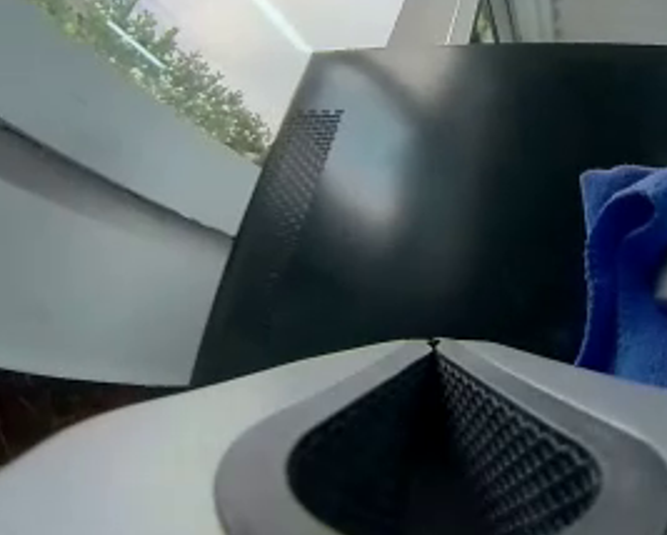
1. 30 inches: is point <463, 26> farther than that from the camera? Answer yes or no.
yes
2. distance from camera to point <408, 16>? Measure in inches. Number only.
54.4
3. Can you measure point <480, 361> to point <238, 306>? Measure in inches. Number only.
9.5
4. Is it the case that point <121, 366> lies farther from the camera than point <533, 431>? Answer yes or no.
yes
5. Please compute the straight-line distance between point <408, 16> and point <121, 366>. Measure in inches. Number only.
64.0
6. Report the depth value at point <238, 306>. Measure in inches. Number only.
12.3
